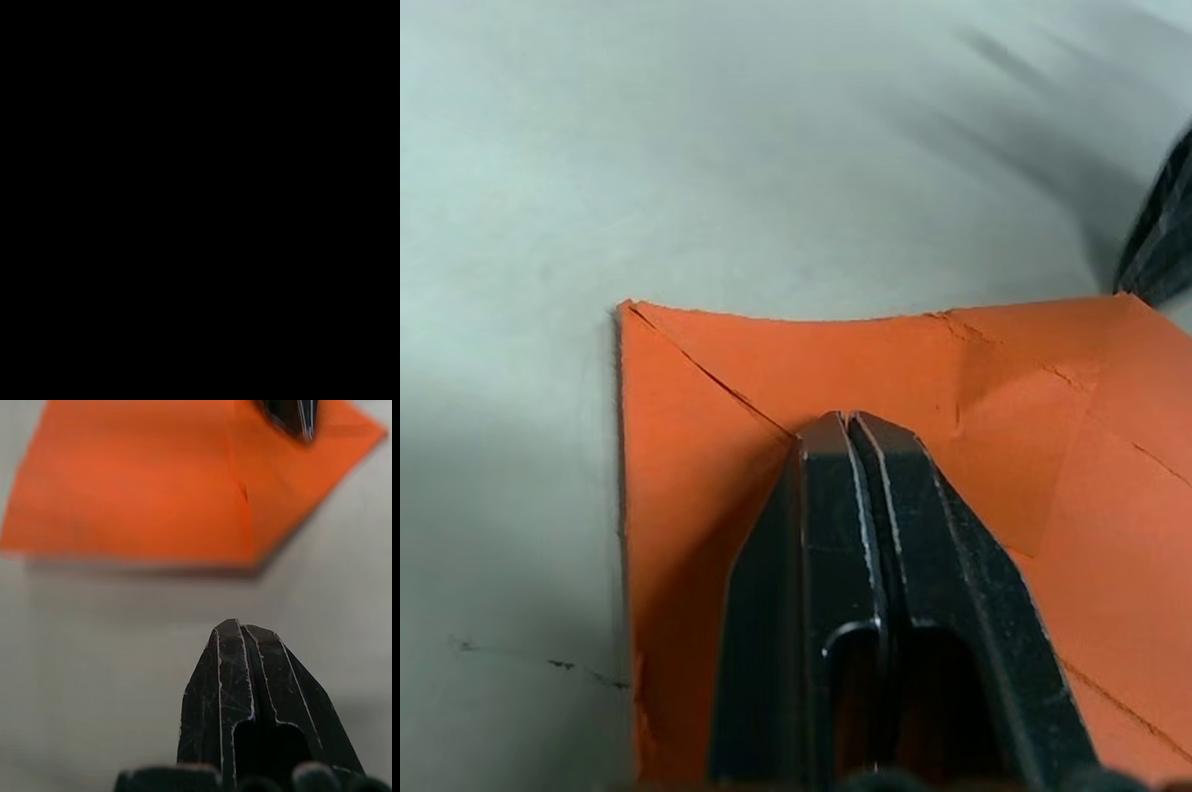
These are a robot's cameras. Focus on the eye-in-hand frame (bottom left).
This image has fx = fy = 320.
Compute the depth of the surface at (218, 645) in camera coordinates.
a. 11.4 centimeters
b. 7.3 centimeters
b. 7.3 centimeters
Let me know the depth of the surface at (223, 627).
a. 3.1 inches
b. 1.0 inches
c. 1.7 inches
a. 3.1 inches
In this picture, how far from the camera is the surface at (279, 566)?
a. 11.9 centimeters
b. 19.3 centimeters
a. 11.9 centimeters
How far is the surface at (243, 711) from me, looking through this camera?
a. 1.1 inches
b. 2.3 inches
b. 2.3 inches
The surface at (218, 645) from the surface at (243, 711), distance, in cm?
1.8 centimeters
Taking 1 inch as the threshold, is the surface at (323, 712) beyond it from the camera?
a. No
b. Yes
b. Yes
